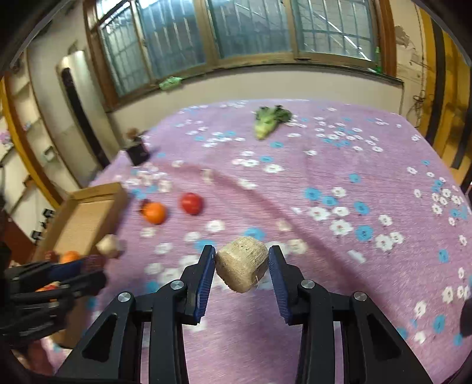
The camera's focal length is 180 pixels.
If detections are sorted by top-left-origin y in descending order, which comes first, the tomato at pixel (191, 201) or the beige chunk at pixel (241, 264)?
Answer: the beige chunk
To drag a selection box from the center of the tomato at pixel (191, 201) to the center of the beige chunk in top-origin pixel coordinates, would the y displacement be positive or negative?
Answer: positive
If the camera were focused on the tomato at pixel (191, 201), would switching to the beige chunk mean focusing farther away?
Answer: no
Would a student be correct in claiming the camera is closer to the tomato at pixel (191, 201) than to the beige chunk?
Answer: no
